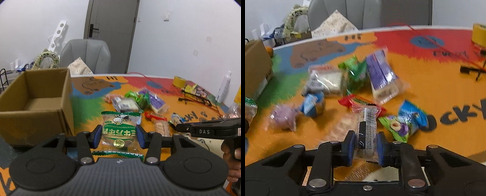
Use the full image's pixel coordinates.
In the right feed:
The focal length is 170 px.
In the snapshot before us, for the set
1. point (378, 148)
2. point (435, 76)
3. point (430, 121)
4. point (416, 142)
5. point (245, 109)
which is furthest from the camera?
point (435, 76)

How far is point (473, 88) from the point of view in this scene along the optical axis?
265mm

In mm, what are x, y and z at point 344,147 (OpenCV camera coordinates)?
(-14, 31, 104)

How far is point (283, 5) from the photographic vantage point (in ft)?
5.395

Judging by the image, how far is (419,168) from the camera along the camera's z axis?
0.068 m

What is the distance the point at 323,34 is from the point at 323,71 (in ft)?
2.444

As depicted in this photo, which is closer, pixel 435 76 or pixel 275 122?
pixel 275 122

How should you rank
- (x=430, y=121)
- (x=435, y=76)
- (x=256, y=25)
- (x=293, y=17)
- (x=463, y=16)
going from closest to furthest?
(x=430, y=121)
(x=435, y=76)
(x=463, y=16)
(x=293, y=17)
(x=256, y=25)

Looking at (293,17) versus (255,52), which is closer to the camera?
(255,52)

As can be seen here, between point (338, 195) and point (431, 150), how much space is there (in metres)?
0.058

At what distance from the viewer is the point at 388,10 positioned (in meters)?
1.739

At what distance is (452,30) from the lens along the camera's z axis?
0.478 meters

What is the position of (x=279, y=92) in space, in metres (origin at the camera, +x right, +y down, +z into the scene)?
(-0.185, -0.012, 0.330)

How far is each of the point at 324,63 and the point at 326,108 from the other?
156 millimetres

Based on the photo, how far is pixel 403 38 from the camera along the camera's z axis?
45.0 centimetres

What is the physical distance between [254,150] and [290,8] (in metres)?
1.993

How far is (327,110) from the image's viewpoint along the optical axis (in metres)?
0.270

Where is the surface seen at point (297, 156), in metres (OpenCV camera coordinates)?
(-0.036, 0.031, 0.079)

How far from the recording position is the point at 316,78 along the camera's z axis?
11.65 inches

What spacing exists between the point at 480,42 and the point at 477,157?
36.6cm

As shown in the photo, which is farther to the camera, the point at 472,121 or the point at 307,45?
the point at 307,45

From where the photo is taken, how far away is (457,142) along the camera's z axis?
0.639 feet

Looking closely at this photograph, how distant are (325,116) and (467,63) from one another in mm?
318
